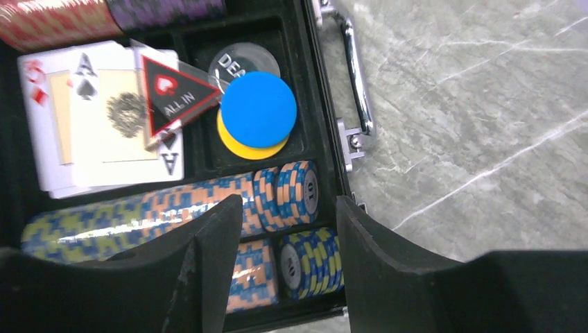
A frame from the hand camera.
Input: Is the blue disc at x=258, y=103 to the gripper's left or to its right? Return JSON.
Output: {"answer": "left"}
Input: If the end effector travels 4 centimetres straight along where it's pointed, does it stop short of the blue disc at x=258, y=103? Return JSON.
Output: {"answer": true}
